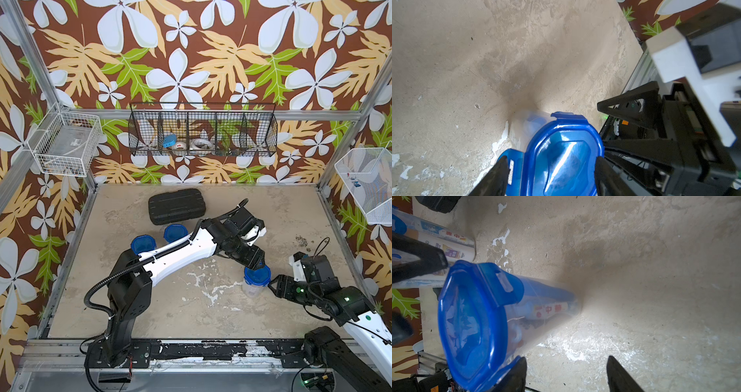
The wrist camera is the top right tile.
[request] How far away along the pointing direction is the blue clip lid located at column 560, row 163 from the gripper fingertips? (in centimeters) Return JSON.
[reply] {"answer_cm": 1.4}
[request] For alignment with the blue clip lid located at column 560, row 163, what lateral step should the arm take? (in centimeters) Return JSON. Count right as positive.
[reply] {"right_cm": 0.7}
